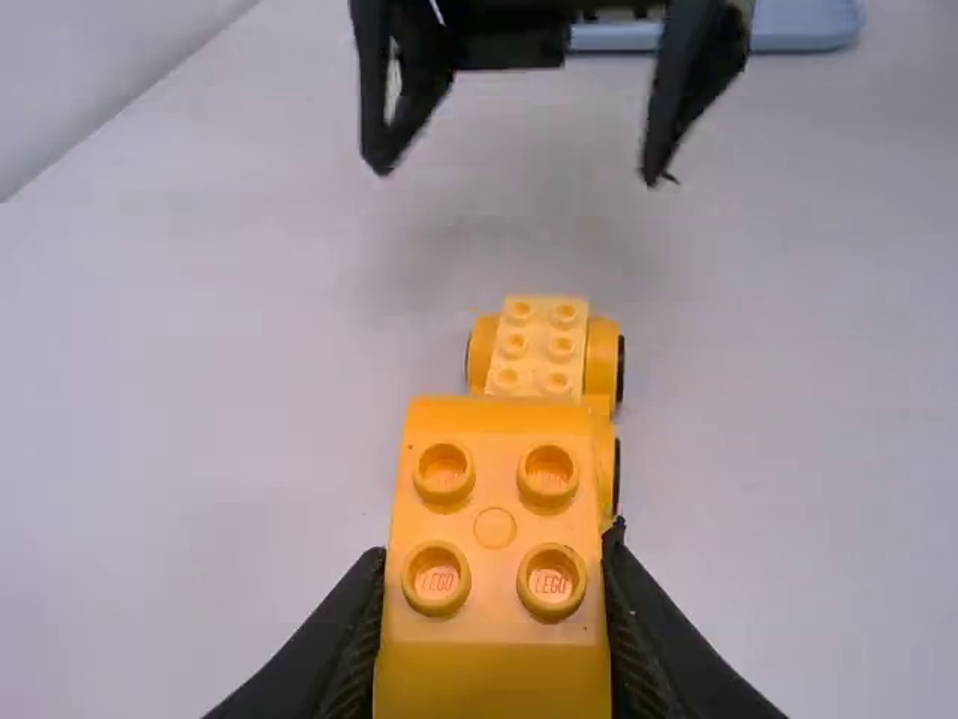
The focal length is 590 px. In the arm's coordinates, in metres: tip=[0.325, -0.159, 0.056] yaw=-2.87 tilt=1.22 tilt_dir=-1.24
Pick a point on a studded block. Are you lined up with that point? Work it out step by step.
Studded block: pixel (497, 519)
Spot straight below the gripper: (494, 577)
Gap right in the image ≈ 0.002 m
Gap up in the image ≈ 0.004 m
Image right, in the arm's axes = (cos(yaw), sin(yaw)) = (cos(-2.87), sin(-2.87)) = (-0.963, -0.268)
Image up, in the arm's axes = (-sin(yaw), cos(yaw)) = (0.268, -0.963)
Move = gap right × image right + gap up × image up = 0.002 × (-0.963, -0.268) + 0.004 × (0.268, -0.963) = (-0.001, -0.004) m
Target = tip + move = (0.325, -0.159) + (-0.001, -0.004) = (0.324, -0.163) m
Distance to move = √((-0.001)² + (-0.004)²) = 0.004 m
Lined up (within 0.02 m)? 0.004 < 0.02, so yes
